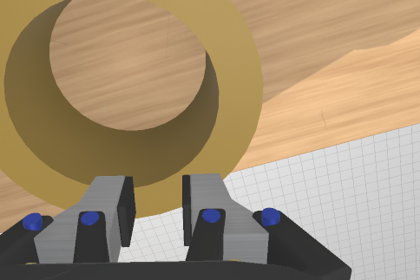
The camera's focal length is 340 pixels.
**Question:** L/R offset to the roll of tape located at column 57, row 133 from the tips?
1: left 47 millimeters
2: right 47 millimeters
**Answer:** 1

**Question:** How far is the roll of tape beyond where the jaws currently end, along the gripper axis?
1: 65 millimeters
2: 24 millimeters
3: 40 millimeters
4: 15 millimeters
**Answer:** 3

